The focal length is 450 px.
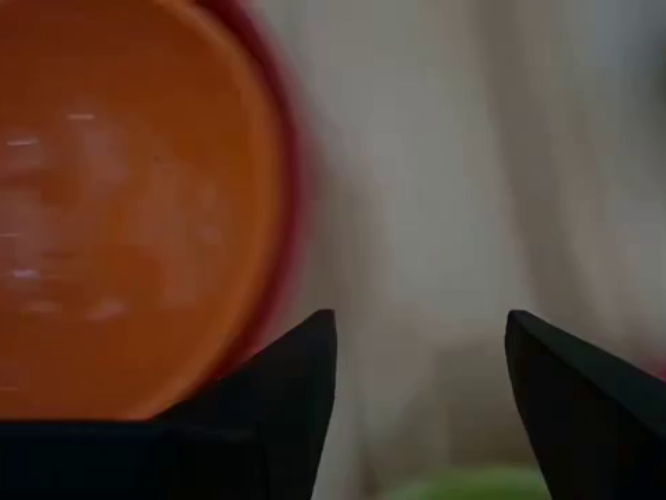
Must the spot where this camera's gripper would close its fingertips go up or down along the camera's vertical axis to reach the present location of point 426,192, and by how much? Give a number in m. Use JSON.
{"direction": "up", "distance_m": 0.053}

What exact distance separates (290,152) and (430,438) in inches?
6.75

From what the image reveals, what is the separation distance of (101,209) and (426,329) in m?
0.189

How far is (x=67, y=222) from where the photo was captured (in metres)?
0.255

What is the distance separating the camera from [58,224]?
0.835 feet

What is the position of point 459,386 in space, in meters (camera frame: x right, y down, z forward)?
(0.071, 0.077, 0.246)

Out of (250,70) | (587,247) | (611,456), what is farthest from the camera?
(587,247)

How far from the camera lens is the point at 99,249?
0.251 metres

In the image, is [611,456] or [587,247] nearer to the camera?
[611,456]

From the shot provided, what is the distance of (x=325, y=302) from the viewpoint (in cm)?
27.0

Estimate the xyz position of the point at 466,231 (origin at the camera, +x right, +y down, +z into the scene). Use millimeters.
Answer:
(79, -11, 258)

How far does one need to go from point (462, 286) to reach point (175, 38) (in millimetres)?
192

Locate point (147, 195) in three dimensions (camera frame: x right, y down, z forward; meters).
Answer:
(-0.097, -0.029, 0.248)

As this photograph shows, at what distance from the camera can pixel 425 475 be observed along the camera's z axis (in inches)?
9.63

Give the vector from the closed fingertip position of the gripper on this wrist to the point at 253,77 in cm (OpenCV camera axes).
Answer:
(-5.3, -9.1, 8.3)

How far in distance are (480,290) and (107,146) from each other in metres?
0.218

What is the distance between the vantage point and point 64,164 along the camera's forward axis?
252 millimetres

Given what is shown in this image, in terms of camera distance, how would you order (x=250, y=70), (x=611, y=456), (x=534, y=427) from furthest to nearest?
(x=250, y=70) → (x=534, y=427) → (x=611, y=456)

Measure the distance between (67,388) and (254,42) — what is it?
18.3cm

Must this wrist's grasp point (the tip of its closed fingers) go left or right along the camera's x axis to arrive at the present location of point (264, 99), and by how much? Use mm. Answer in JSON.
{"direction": "left", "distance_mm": 49}

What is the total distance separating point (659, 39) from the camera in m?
0.250

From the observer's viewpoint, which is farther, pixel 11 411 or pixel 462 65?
pixel 462 65

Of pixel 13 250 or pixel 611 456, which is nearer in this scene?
pixel 611 456

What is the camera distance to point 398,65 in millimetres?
282

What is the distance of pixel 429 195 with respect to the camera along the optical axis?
0.872 ft

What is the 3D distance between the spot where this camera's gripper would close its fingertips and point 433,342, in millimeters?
154

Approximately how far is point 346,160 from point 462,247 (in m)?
0.089
